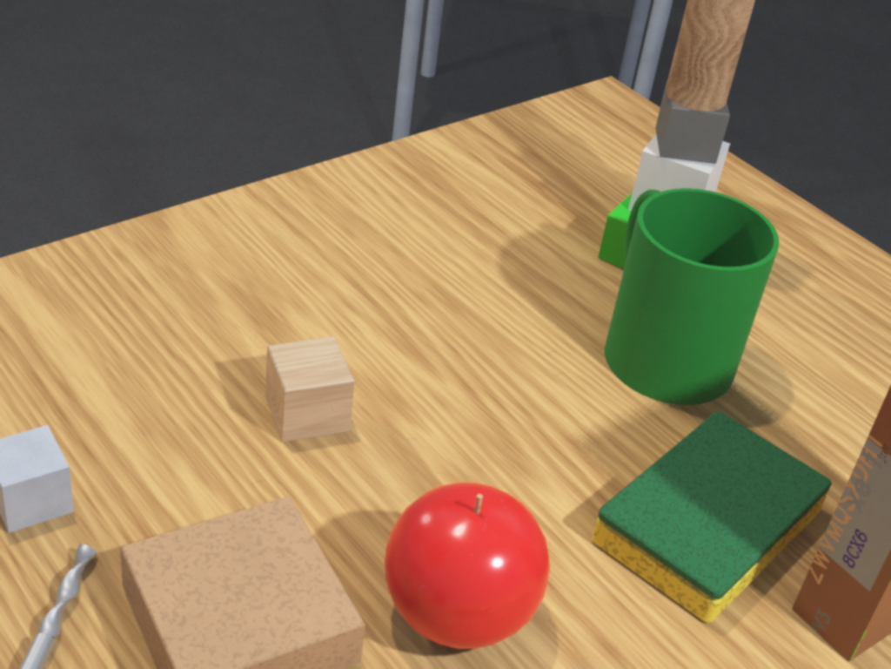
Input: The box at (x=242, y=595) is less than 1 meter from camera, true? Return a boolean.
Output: True
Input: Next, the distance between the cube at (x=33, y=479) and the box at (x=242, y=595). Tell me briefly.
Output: Around 0.120 meters, point to point.
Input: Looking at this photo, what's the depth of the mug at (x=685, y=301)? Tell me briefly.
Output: 0.709 meters from the camera.
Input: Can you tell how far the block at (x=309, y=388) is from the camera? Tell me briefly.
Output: It's roughly 0.674 meters from the lens.
